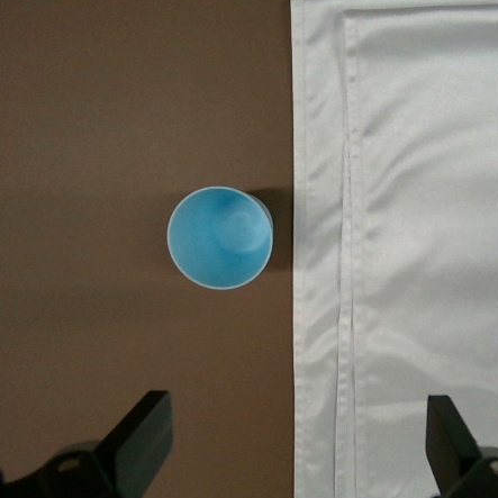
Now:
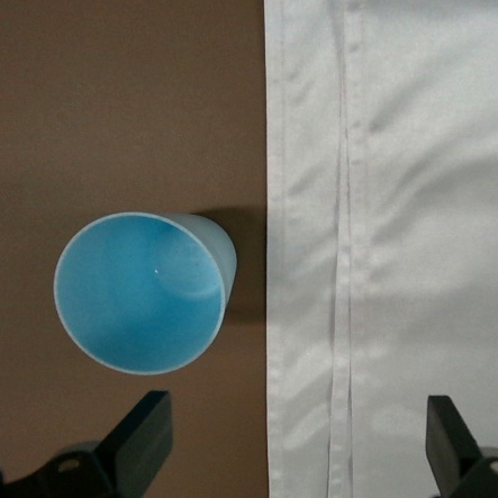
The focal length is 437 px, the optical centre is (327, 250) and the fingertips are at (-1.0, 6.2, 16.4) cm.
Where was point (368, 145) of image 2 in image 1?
[362, 144]
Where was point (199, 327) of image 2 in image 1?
[246, 269]
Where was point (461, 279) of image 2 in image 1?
[429, 237]
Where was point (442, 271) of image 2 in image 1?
[416, 232]
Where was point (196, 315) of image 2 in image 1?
[245, 261]
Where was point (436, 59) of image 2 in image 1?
[408, 85]
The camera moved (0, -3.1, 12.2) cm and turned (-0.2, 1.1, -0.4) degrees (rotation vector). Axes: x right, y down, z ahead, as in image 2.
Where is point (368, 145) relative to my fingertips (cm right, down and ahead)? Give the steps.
Match in image 1: (362, 144)
Lens distortion: small, but there's too little parallax to triangulate reliably
Depth ≈ 26.2 cm
Right of the camera = (x - centre x) × depth / focal length = (368 - 327) × 26.2 / 437 = 2.5 cm
Down from the camera = (y - centre y) × depth / focal length = (145 - 250) × 26.2 / 437 = -6.3 cm
Offset = (right, down, depth) - fingertips = (2.5, -6.3, 26.2) - (-1.0, 6.2, 16.4) = (3.5, -12.5, 9.8) cm
Between the fingers? no
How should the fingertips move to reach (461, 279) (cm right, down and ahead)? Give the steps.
Match in image 1: (429, 237)
Lens distortion: small
Corrected for the turn = (429, 237) rotated by (0.2, -1.1, 0.4) degrees = (420, 236)
Shift in y = 236 - 279 = -43 px
Pixels from centre = 236 - 250 = -14 px
Depth = (focal length × move down - pixels from centre × move ahead) / shift = (437 × (-3.1) - (-14) × 12.2) / (-43) = (-1354.7 - (-170.8)) / (-43) = -1183.9 / (-43) = 27.5 cm
Right of the camera = (x - centre x) × depth / focal length = (461 - 327) × 27.5 / 437 = 8.4 cm
Down from the camera = (y - centre y) × depth / focal length = (279 - 250) × 27.5 / 437 = 1.8 cm
Offset = (right, down, depth) - fingertips = (8.4, 1.8, 27.5) - (-1.0, 6.2, 16.4) = (9.4, -4.4, 11.1) cm
Between the fingers? no
